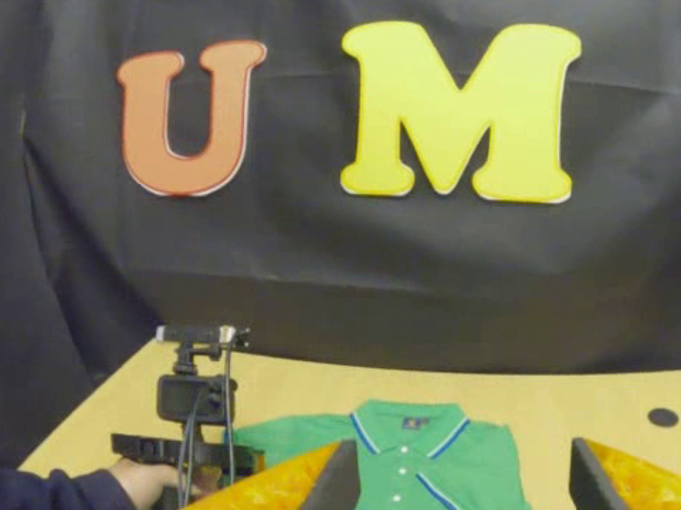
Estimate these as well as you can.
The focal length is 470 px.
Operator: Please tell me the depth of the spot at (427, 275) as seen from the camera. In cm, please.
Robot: The camera is 72.1 centimetres from the spot at (427, 275).
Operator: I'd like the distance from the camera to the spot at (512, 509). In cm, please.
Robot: I'd say 44.9 centimetres.
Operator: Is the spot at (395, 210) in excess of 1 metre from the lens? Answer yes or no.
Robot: No
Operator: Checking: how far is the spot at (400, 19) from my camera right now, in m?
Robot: The depth is 0.606 metres.
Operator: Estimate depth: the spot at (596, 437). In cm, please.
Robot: 55.6 centimetres from the camera.
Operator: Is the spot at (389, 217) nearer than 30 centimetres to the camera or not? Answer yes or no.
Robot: No
